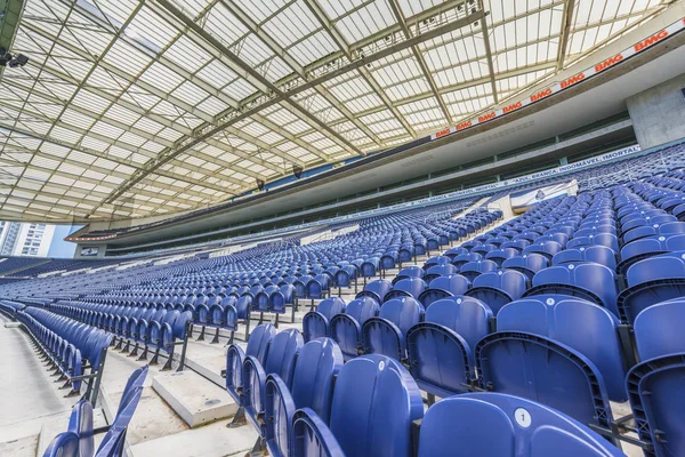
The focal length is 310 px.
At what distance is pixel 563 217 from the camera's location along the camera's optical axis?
626cm

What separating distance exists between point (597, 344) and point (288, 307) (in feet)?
13.9

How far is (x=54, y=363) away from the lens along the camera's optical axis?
4430 mm

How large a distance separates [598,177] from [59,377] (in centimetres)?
1579

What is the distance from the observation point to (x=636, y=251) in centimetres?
283

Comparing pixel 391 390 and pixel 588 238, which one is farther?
pixel 588 238

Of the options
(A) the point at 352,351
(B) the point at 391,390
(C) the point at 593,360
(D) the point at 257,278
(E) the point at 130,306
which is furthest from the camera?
(D) the point at 257,278

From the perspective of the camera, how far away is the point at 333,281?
5.66 metres

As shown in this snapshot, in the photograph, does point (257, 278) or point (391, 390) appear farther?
point (257, 278)

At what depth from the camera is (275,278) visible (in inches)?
257

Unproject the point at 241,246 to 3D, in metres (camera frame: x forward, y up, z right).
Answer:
(21.59, -1.23, -7.02)

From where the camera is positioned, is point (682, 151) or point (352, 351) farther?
point (682, 151)

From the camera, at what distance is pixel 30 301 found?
37.6ft

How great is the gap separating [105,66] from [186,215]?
18.9 m

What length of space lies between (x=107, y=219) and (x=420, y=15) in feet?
128

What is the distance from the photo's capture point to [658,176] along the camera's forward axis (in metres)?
7.99

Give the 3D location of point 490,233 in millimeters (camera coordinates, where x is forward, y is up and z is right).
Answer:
(7031, -116, 3346)

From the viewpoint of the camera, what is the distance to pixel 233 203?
26.3m

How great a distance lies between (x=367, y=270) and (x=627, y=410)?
4.69 metres

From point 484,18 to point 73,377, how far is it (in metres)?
13.1

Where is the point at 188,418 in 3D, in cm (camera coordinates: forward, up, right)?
(207, -127, -103)

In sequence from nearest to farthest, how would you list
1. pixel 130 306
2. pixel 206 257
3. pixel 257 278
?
pixel 130 306 → pixel 257 278 → pixel 206 257

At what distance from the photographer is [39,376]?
167 inches
